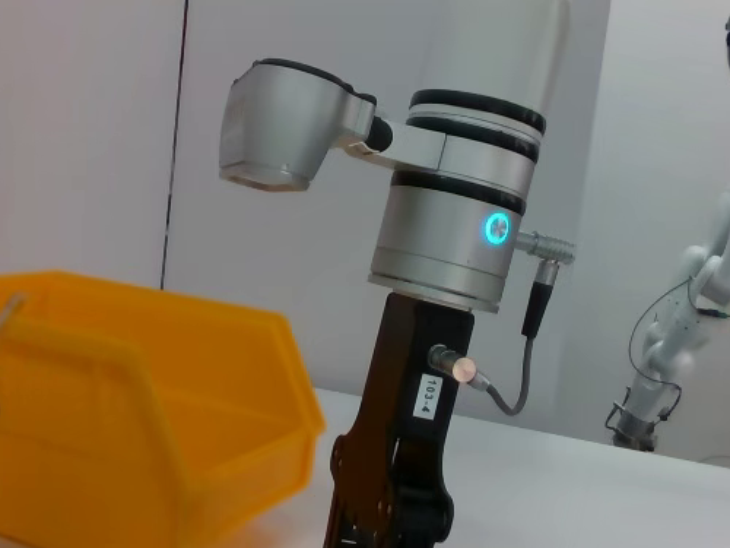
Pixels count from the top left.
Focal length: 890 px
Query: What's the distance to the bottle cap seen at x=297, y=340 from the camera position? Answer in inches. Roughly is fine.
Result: not in this picture
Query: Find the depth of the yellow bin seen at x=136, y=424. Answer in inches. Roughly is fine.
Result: 16 inches
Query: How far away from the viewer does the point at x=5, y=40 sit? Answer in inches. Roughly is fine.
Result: 25 inches
